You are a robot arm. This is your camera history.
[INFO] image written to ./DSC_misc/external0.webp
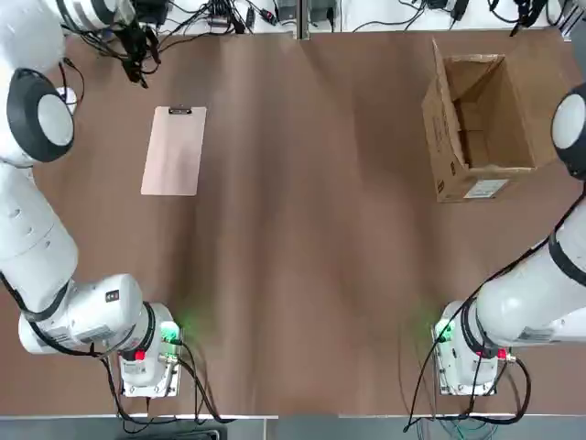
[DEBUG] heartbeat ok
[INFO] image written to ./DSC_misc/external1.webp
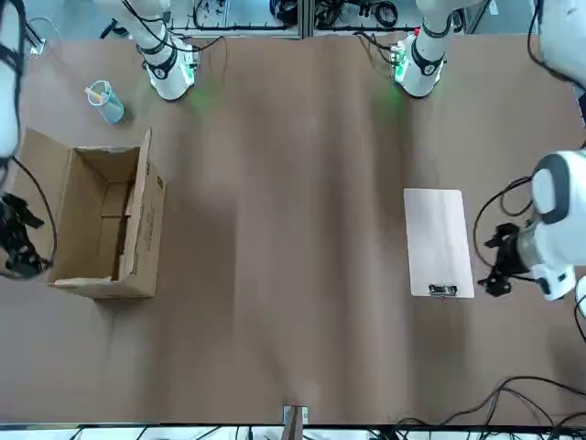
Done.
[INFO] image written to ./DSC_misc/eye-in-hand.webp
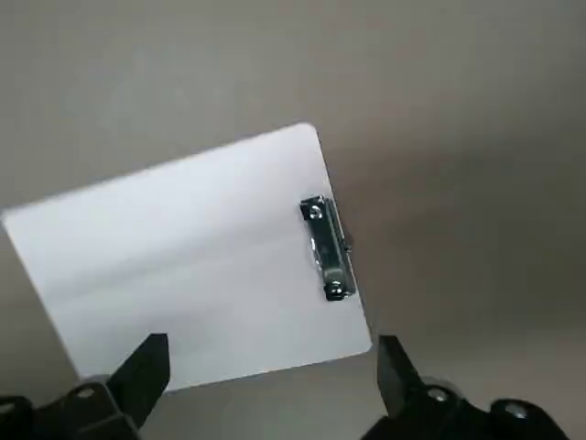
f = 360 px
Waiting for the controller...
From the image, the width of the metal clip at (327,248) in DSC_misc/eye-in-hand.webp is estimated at 1.1 inches.
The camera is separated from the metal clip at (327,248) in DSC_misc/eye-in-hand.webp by 12.1 inches.
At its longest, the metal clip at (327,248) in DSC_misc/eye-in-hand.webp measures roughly 3.8 inches.
